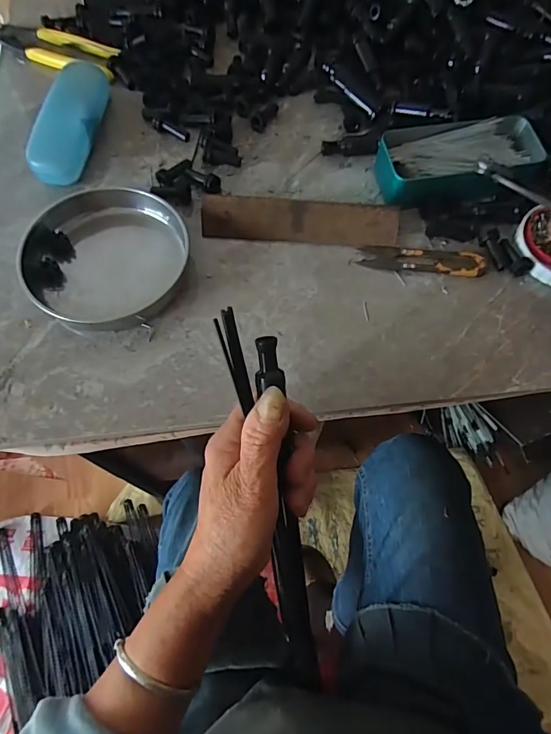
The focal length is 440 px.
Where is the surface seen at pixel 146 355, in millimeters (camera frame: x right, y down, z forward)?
(-108, -10, 371)

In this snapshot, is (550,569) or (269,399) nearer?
(269,399)

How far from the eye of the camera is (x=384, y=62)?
0.509m

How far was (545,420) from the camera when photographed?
91.7cm

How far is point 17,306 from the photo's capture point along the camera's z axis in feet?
1.281

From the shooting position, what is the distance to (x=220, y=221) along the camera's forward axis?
420 millimetres

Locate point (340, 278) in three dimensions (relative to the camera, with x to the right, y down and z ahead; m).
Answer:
(0.060, -0.080, 0.403)

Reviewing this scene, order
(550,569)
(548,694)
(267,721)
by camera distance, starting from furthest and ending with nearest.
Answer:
(550,569) > (548,694) > (267,721)

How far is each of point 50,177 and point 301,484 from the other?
0.384 meters

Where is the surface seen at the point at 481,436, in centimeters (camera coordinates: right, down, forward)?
(52.0, 17.7, 108.0)

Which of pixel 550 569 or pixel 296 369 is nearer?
pixel 296 369

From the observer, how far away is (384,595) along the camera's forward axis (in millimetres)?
479

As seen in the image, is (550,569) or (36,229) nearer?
(36,229)

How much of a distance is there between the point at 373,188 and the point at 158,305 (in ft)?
0.823

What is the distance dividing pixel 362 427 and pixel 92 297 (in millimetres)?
816

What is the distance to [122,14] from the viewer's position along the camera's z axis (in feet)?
1.849

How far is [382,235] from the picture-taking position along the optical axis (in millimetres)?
415

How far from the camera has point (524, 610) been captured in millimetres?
987

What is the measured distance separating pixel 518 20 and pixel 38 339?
2.104 feet

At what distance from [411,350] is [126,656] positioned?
0.302 metres

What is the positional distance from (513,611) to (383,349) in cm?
97.8

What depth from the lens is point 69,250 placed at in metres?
0.423

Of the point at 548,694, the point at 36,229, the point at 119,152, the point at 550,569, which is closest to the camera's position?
the point at 36,229
